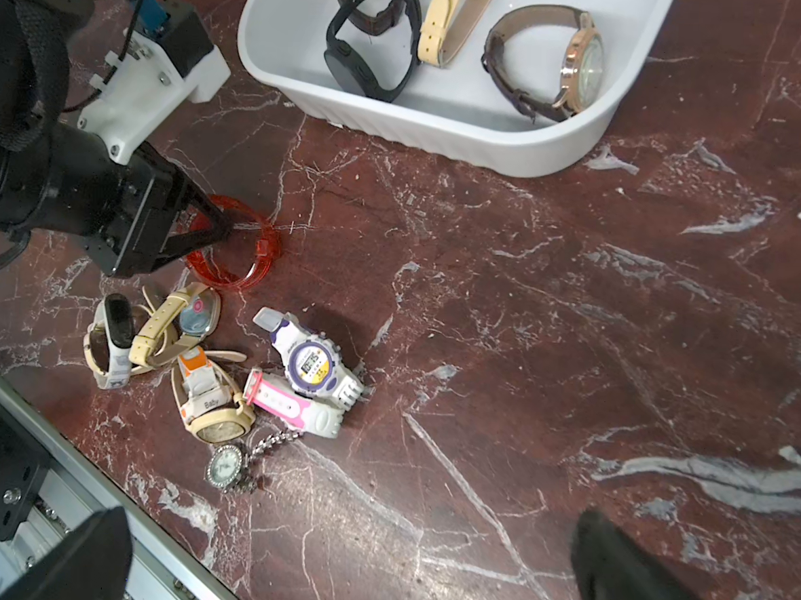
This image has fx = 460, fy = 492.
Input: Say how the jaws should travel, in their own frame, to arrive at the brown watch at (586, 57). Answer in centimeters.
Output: right 12.5 cm; up 7.5 cm; forward 19.6 cm
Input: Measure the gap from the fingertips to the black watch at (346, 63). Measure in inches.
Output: 10.5 in
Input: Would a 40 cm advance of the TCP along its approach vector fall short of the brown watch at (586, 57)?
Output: no
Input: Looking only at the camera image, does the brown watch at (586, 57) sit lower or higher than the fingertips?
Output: higher
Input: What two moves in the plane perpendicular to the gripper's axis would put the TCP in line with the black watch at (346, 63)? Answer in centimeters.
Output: right 0.1 cm; up 6.9 cm
